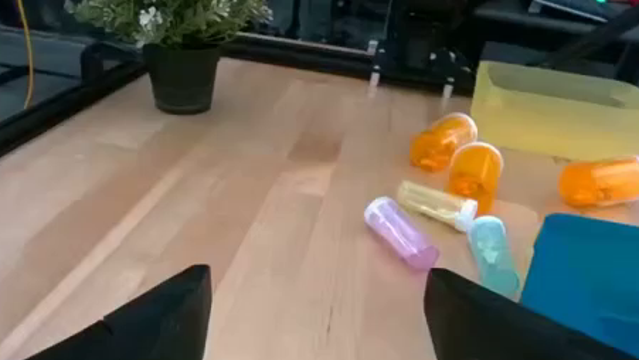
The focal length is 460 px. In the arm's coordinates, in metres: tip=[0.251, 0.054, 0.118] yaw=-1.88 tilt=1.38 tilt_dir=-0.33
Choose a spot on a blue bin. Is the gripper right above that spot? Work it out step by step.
Blue bin: at (628, 282)
Going straight down, the gripper lands: below the image
Error right in the image ~ 0.227 m
Error up in the image ~ 0.143 m
Image right, in the arm's axes = (cos(yaw), sin(yaw)) = (cos(-1.88), sin(-1.88)) = (-0.304, -0.953)
Image up, in the arm's axes = (-sin(yaw), cos(yaw)) = (0.953, -0.304)
Move = error right * image right + error up * image up = 0.227 * (-0.304, -0.953) + 0.143 * (0.953, -0.304) = (0.067, -0.260) m
Target = tip + move = (0.251, 0.054) + (0.067, -0.260) = (0.318, -0.206) m
Length of the move = sqrt(0.067**2 + (-0.260)**2) = 0.268 m
Lined up (within 0.02 m)? 0.268 >= 0.02, so no
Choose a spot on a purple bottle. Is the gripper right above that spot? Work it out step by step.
Purple bottle: at (388, 220)
Going straight down, the gripper lands: below the image
Error right in the image ~ 0.086 m
Error up in the image ~ 0.212 m
Image right, in the arm's axes = (cos(yaw), sin(yaw)) = (cos(-1.88), sin(-1.88)) = (-0.304, -0.953)
Image up, in the arm's axes = (-sin(yaw), cos(yaw)) = (0.953, -0.304)
Move = error right * image right + error up * image up = 0.086 * (-0.304, -0.953) + 0.212 * (0.953, -0.304) = (0.176, -0.146) m
Target = tip + move = (0.251, 0.054) + (0.176, -0.146) = (0.427, -0.092) m
Length of the move = sqrt(0.176**2 + (-0.146)**2) = 0.229 m
Lined up (within 0.02 m)? 0.229 >= 0.02, so no
